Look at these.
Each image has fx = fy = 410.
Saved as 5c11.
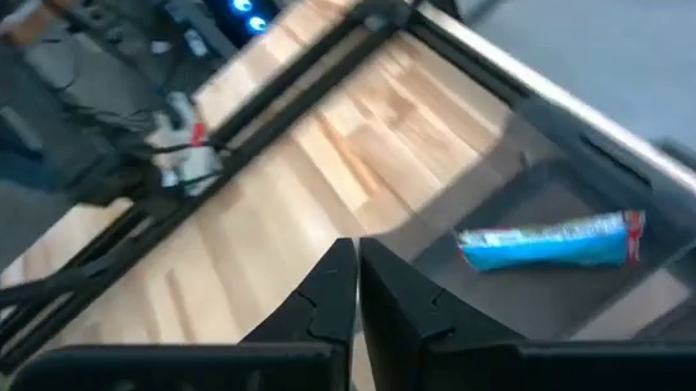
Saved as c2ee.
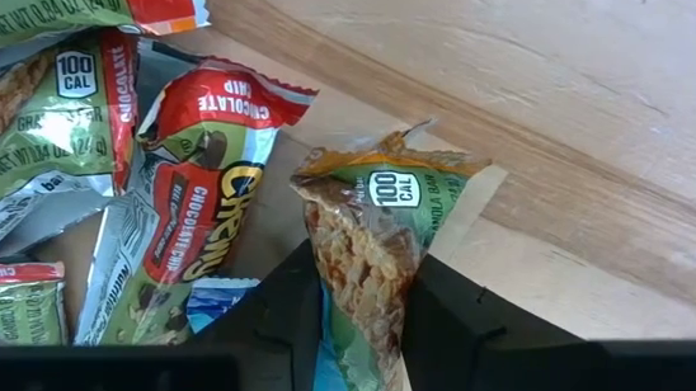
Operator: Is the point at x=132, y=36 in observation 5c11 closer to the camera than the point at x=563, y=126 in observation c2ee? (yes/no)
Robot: no
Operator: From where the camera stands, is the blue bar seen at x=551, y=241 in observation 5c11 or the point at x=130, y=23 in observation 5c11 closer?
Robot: the blue bar seen at x=551, y=241 in observation 5c11
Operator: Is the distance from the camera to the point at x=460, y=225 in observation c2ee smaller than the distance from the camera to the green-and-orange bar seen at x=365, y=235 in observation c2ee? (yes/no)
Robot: no
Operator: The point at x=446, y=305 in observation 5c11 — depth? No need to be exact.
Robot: 72 millimeters
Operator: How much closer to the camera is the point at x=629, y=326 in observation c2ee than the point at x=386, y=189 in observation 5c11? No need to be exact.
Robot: 311 millimeters
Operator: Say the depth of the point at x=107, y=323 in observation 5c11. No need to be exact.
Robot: 511 millimeters
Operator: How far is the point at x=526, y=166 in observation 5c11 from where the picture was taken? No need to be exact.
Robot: 374 millimeters
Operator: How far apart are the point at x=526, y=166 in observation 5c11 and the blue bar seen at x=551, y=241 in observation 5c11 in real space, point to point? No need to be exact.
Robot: 85 millimeters
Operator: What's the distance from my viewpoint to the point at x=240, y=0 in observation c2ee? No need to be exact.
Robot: 86 millimeters
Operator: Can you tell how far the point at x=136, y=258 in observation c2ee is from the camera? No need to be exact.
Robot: 94 millimeters
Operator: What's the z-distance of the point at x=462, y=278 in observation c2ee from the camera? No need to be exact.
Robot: 83 millimeters
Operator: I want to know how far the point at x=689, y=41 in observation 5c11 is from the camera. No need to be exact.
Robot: 1185 millimeters
